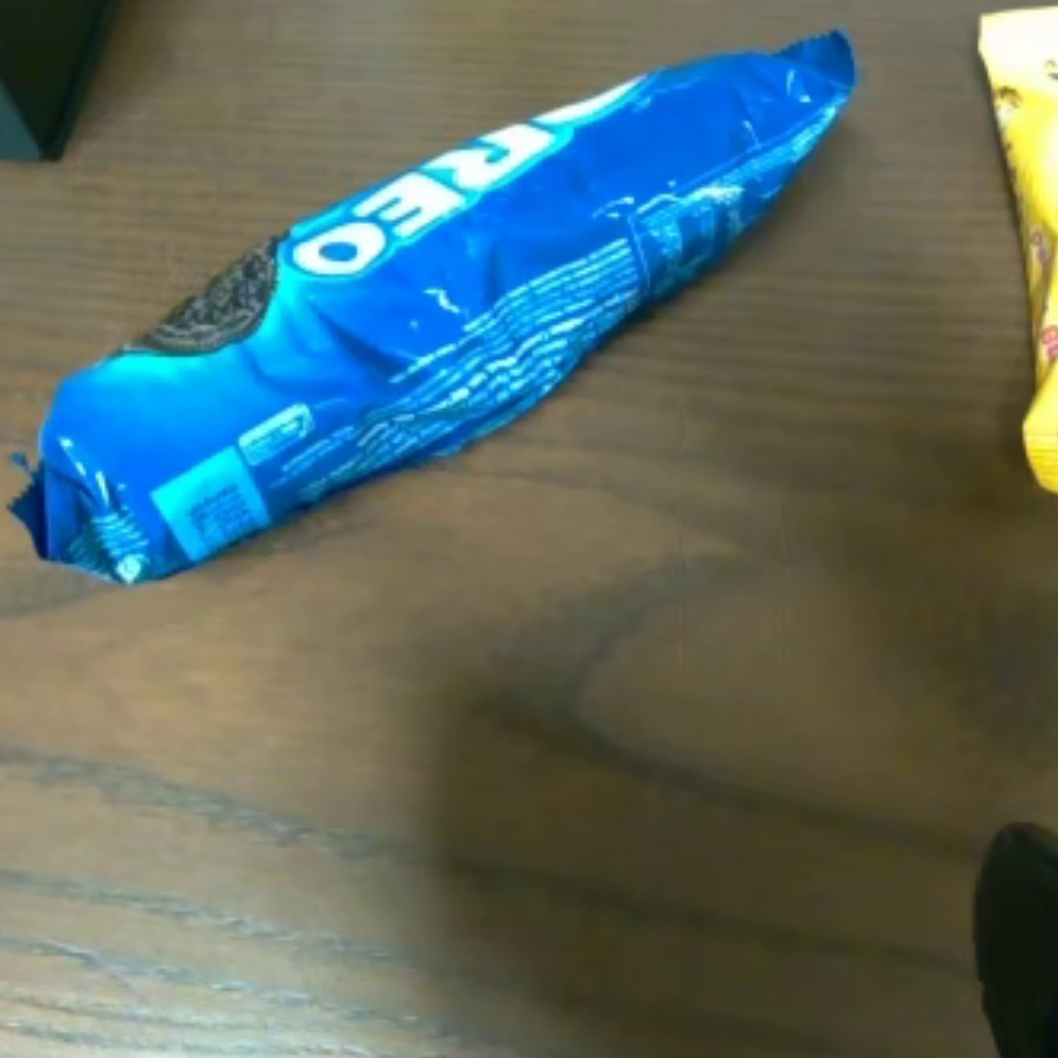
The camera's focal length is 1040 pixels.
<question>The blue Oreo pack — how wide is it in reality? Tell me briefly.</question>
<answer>5.2 cm, roughly.</answer>
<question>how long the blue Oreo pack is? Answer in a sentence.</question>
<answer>I'd guess 17.4 cm.</answer>
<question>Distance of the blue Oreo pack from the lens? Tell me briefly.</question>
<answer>About 19.4 cm from the camera.</answer>
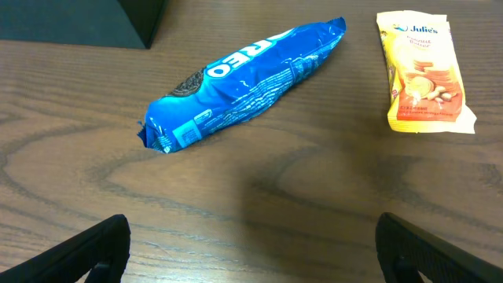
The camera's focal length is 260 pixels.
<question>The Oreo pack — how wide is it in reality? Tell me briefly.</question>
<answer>5.2 cm, roughly.</answer>
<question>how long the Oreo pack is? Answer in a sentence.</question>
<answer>I'd guess 17.4 cm.</answer>
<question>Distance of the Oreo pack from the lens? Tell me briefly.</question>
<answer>About 19.4 cm from the camera.</answer>
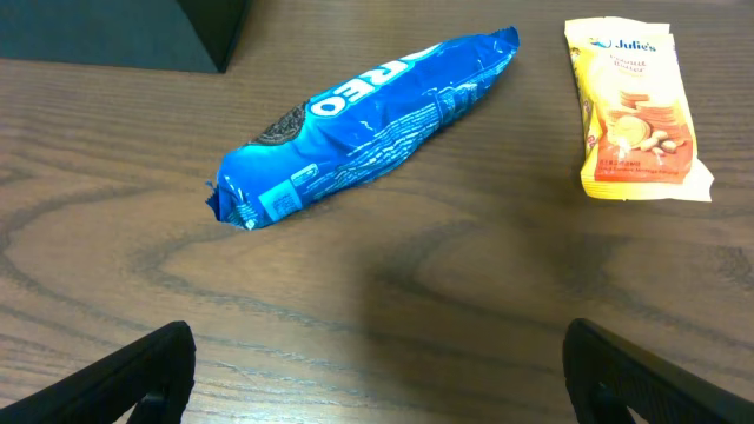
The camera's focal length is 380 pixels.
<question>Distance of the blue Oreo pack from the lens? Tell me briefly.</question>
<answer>About 19.4 cm from the camera.</answer>
